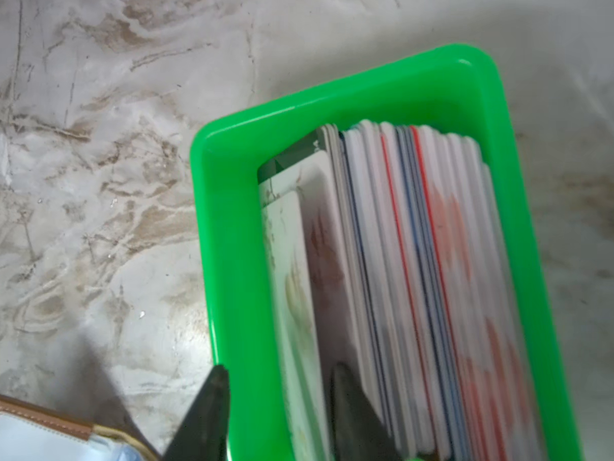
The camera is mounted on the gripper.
fingertip plane to the green tray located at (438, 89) = 3.6 centimeters
horizontal and vertical end effector correction for the green tray = right 4.6 centimeters and up 6.7 centimeters
